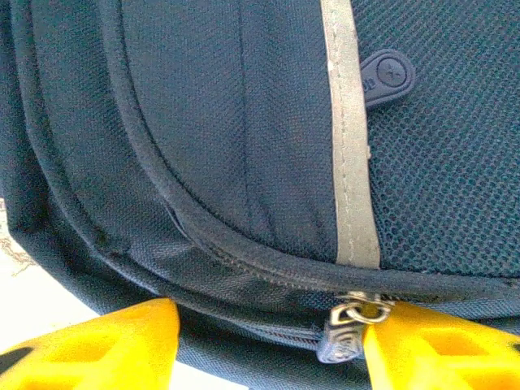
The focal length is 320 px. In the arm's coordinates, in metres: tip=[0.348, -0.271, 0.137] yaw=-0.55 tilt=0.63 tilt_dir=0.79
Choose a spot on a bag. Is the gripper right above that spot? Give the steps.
Bag: pixel (184, 152)
Going straight down, the gripper lands at: (268, 315)
Offset right in the picture ≈ -0.023 m
Offset up in the picture ≈ 0.042 m
Picture right, in the arm's axes = (cos(yaw), sin(yaw)) = (cos(-0.55), sin(-0.55)) = (0.853, -0.523)
Picture up, in the arm's axes = (-sin(yaw), cos(yaw)) = (0.523, 0.853)
Move = offset right × picture right + offset up × picture up = -0.023 × (0.853, -0.523) + 0.042 × (0.523, 0.853) = (0.002, 0.048) m
Goal = tip + move = (0.348, -0.271) + (0.002, 0.048) = (0.350, -0.223) m
Distance to move = √(0.002² + 0.048²) = 0.048 m
Lined up (within 0.02 m)? 0.048 ≥ 0.02, so no
